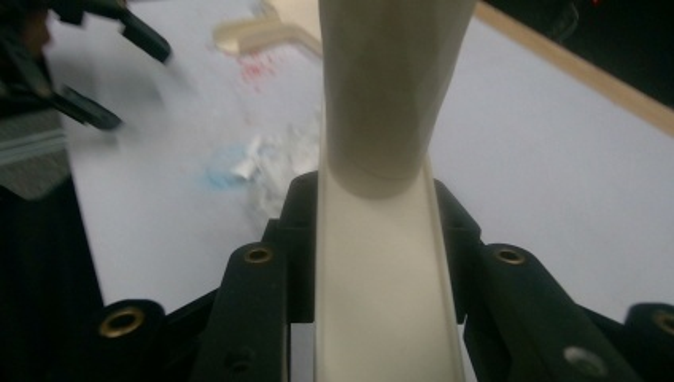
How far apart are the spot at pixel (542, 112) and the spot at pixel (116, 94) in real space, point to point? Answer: 40.5 centimeters
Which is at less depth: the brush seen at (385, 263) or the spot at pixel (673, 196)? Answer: the brush seen at (385, 263)
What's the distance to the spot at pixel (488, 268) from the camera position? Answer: 6.8 centimeters
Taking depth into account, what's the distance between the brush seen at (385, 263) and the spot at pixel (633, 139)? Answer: 38.8 centimeters
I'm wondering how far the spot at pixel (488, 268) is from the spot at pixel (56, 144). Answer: 138.6 centimeters
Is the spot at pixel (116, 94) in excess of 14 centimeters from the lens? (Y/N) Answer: Y
